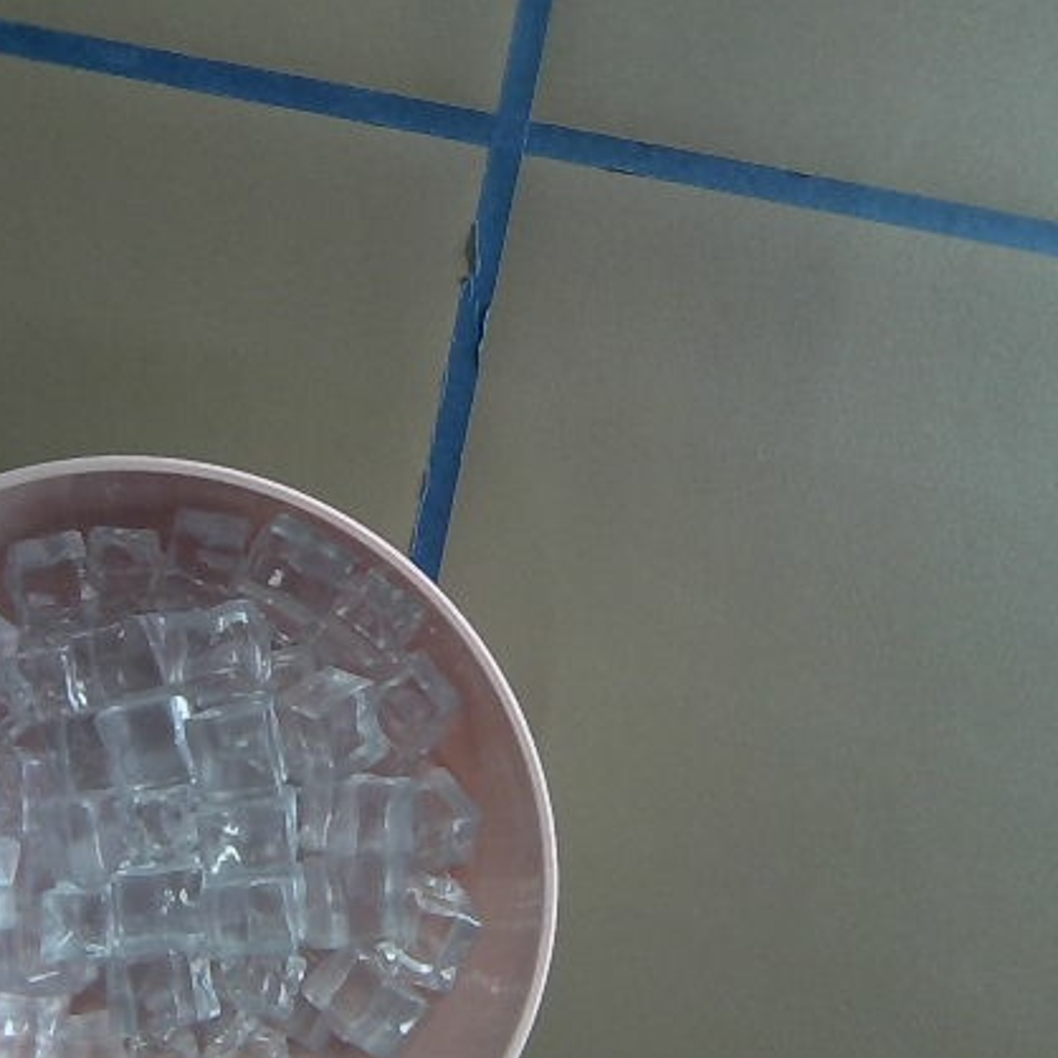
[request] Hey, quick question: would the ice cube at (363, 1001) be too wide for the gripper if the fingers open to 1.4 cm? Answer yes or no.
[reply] Yes
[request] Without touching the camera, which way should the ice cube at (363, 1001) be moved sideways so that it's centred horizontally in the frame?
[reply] right
